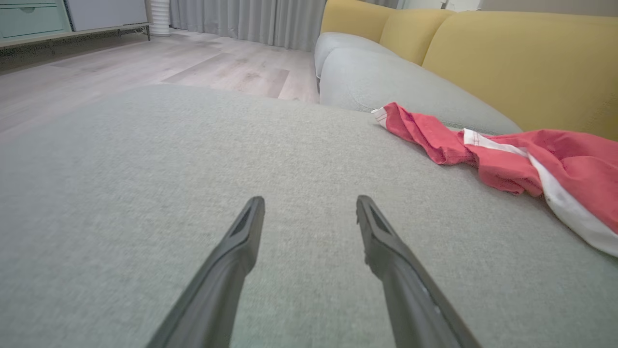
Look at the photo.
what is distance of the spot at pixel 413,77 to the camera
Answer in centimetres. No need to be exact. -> The camera is 87 cm from the spot at pixel 413,77.
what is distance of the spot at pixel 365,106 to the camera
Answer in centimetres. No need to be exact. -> The camera is 63 cm from the spot at pixel 365,106.
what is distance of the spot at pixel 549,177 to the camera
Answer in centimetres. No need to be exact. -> The camera is 24 cm from the spot at pixel 549,177.
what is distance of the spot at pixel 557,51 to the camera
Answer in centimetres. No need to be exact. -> The camera is 65 cm from the spot at pixel 557,51.
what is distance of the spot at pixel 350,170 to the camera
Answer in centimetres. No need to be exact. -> The camera is 25 cm from the spot at pixel 350,170.
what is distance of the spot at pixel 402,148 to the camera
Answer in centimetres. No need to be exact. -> The camera is 31 cm from the spot at pixel 402,148.
